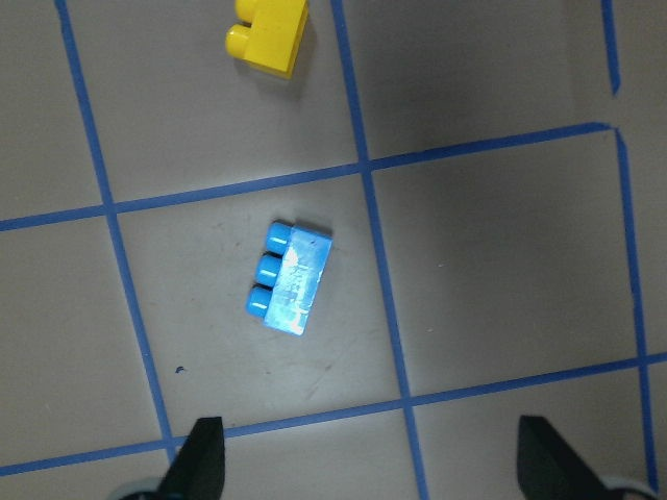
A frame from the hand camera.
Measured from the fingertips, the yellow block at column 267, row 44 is 338 mm away.
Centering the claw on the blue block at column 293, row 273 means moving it 52 mm left and 8 mm up.
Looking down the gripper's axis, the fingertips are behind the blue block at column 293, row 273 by 268 mm.
